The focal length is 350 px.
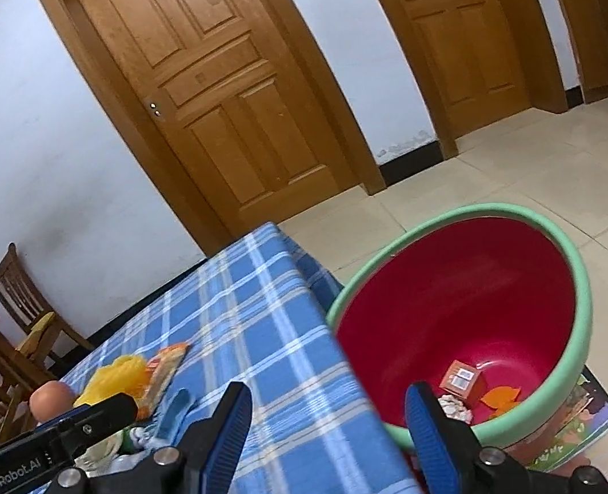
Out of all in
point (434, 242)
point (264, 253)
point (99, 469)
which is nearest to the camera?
point (99, 469)

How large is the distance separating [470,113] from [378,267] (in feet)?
6.24

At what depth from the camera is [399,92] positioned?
1.54 metres

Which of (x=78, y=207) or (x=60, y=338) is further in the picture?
(x=60, y=338)

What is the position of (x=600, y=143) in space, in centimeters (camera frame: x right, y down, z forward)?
(141.4, -58.2, 120.5)

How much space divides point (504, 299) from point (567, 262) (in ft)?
0.52

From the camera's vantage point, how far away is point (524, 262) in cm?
30.6

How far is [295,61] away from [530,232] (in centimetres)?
165.9

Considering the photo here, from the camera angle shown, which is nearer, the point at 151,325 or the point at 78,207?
the point at 151,325

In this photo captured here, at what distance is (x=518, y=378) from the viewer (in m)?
0.39

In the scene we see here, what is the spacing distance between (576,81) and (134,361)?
8.331ft

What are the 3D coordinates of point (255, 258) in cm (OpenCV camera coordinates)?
(-6.2, 1.4, 44.9)

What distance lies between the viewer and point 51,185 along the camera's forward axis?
4.859 ft

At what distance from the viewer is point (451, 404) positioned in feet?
1.29

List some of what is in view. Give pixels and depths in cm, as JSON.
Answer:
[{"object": "small orange box", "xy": [460, 377], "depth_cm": 40.7}, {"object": "orange scrap", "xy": [500, 397], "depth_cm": 38.1}, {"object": "white wad", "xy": [457, 408], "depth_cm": 39.2}, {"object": "book", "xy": [578, 423], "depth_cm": 30.6}]

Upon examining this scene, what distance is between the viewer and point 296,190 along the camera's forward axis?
1.95 m

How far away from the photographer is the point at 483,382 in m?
0.40

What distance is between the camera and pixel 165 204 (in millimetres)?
1655
